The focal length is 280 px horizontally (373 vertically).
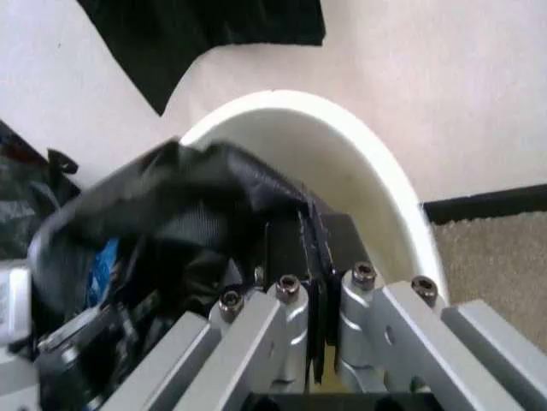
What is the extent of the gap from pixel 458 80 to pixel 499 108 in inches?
3.05

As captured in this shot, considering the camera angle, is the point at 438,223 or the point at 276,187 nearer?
the point at 276,187

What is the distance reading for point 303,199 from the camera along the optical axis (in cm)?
13.0

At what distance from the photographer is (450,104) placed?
0.408 m

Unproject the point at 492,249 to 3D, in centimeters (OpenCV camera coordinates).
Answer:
(40.5, 5.4, 49.7)

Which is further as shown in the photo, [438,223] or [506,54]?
[438,223]

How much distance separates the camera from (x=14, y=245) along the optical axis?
1.832 ft

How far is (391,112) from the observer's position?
432 mm

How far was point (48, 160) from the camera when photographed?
0.652 metres

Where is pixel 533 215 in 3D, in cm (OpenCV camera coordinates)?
(47.4, 0.7, 49.1)

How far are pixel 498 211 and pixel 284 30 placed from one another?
484mm

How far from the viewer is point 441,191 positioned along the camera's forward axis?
0.526m

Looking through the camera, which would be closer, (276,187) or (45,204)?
(276,187)

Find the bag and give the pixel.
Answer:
(185, 200)

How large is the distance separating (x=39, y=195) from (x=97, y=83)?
0.291 metres

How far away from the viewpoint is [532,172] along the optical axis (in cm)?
46.6

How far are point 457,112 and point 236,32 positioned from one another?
339 millimetres

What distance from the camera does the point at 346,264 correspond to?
9.8 centimetres
